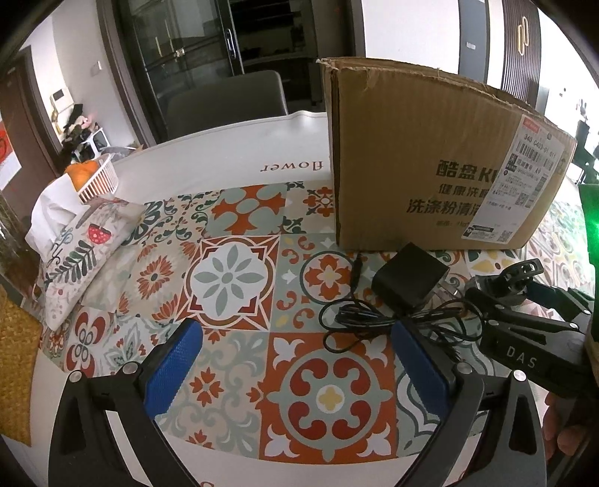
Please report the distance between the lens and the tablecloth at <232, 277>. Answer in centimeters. 20.8cm.
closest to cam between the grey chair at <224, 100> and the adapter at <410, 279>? The adapter.
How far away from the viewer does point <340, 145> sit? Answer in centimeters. 12.7cm.
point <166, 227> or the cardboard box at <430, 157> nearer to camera The cardboard box at <430, 157>.
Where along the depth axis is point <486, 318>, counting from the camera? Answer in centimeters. 12.0cm.
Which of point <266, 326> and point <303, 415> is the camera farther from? Point <266, 326>.
